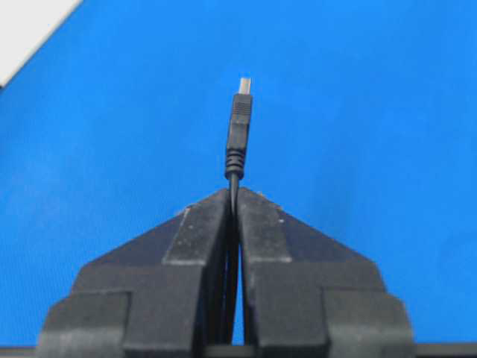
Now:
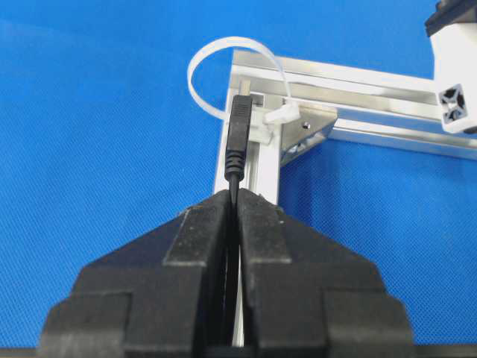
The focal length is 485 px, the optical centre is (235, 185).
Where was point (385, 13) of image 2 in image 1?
out of view
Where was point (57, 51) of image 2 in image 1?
[366, 66]
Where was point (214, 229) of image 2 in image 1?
on the gripper
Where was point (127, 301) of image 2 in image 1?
on the gripper
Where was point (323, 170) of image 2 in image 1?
out of view
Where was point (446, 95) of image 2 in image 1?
out of view
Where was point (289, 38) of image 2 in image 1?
out of view
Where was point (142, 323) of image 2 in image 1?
on the gripper
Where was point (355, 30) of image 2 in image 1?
out of view
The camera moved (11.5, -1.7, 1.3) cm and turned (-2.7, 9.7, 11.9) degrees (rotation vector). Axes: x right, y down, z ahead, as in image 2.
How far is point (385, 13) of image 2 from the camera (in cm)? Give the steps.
Same point in image 1: out of view, so can't triangulate
Estimated depth ≈ 32.3 cm
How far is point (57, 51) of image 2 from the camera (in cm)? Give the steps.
Same point in image 1: (366, 66)
Lens distortion: small
Without the rotation = (366, 66) rotated by (2.7, -9.7, -11.9) degrees = (254, 29)
Shift in x = 254 − 57 = 197 px
Pixels from centre = 254 − 235 = 19 px
Depth = (focal length × move right − pixels from centre × move ahead) ÷ shift = (485 × 11.5 − 19 × 1.3) ÷ 197 = (5577.5 − 24.7) ÷ 197 = 5552.8 ÷ 197 = 28.2 cm
